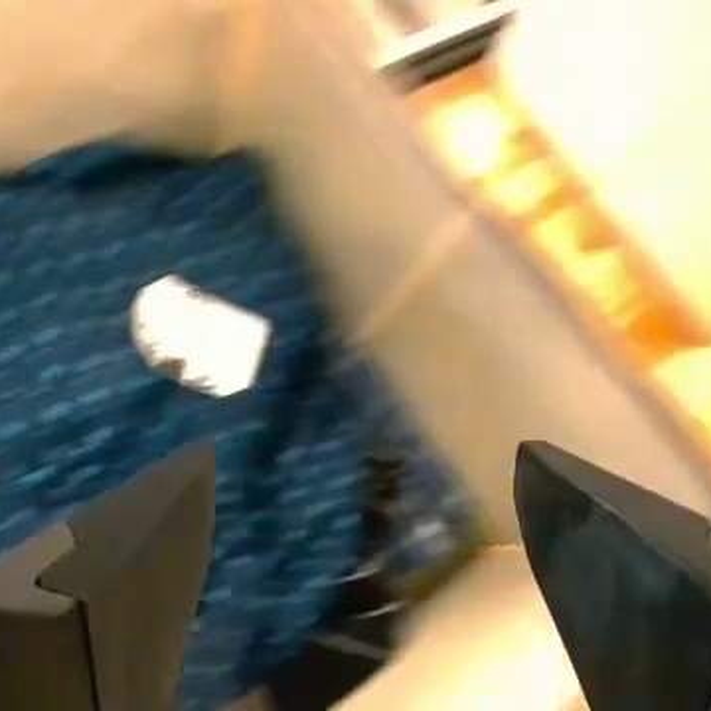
I need to move sideways to line up with the navy cloth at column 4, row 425, and the move is 0.124 meters left.
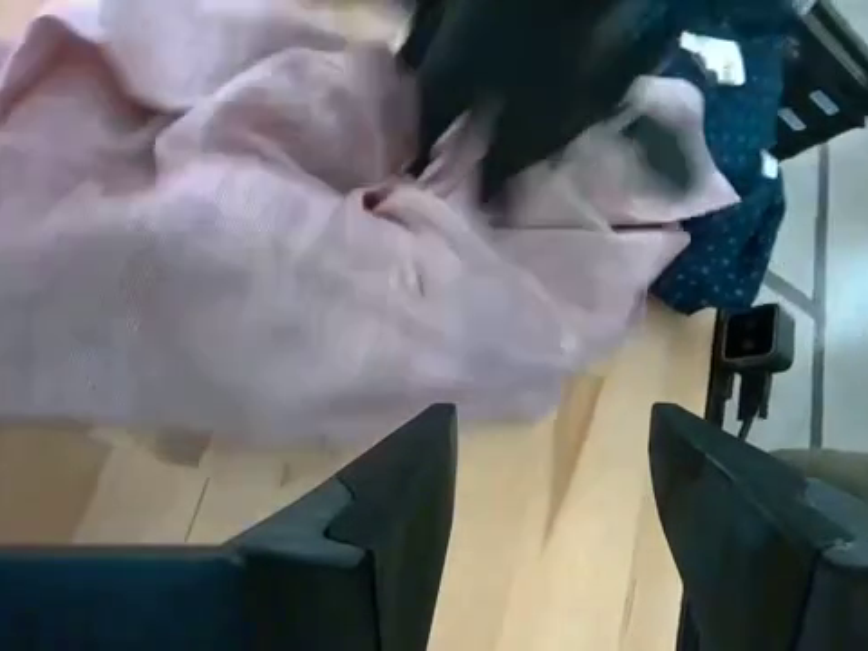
I need to move sideways to line up with the navy cloth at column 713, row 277, and the move is 0.132 meters right.
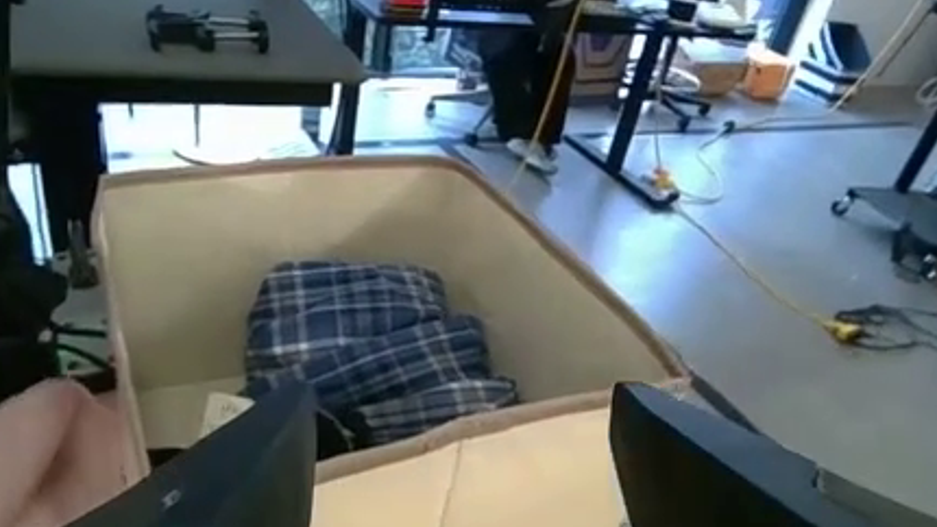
I need to move sideways to line up with the blue plaid shirt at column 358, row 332, and the move is 0.052 meters left.
